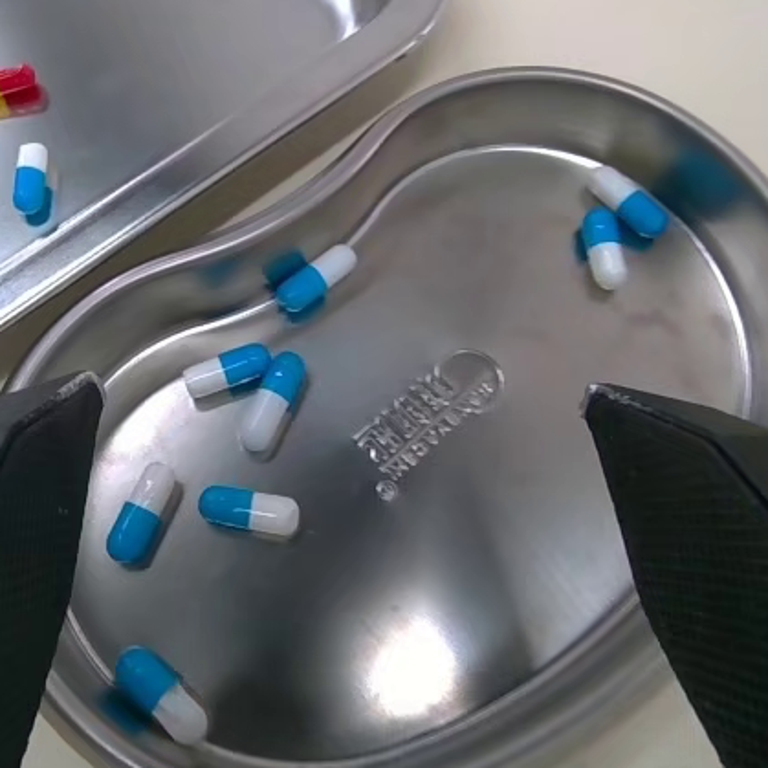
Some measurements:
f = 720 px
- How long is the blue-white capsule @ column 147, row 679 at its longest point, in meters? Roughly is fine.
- Roughly 0.02 m.
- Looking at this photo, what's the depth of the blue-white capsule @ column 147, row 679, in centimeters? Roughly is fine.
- Maybe 13 cm.
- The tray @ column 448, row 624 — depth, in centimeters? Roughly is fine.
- Roughly 14 cm from the viewpoint.
